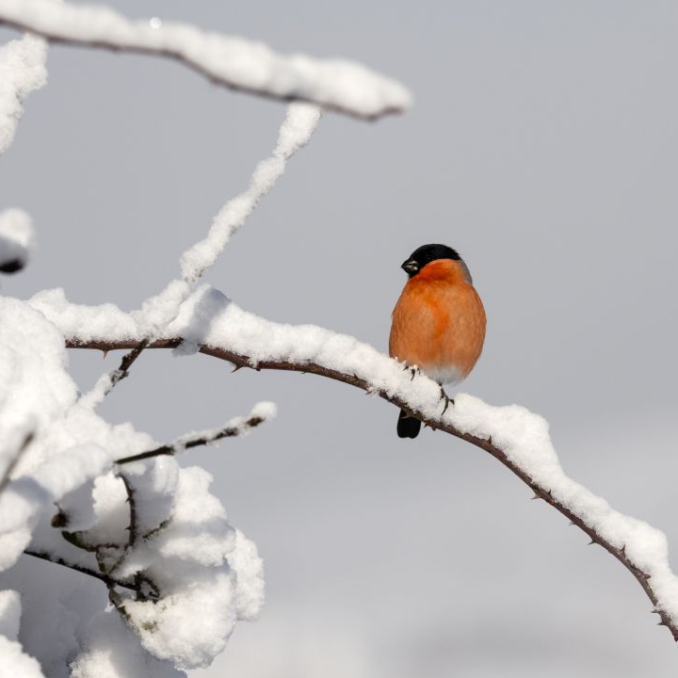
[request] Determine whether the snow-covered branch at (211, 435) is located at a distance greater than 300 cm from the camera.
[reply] no
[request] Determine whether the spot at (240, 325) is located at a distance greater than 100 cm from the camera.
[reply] yes
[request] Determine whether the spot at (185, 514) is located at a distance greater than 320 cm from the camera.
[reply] no
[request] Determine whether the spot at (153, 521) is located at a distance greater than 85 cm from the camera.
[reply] yes
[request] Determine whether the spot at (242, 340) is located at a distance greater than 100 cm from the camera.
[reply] yes
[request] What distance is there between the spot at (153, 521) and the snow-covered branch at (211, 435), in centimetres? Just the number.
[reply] 26
